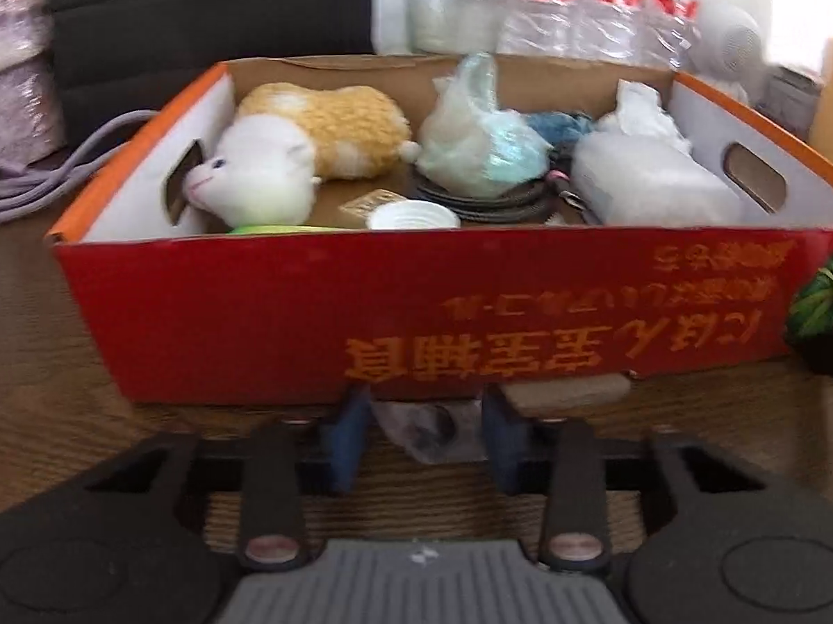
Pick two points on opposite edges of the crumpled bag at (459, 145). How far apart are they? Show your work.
True size ≈ 5.9 cm
Edge pixels: (420, 171), (513, 110)
Size in the image = sqrt((513 - 420)^2 + (171 - 110)^2) = 111 px
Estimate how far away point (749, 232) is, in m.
0.140
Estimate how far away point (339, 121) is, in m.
0.273
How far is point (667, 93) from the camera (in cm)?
33.8
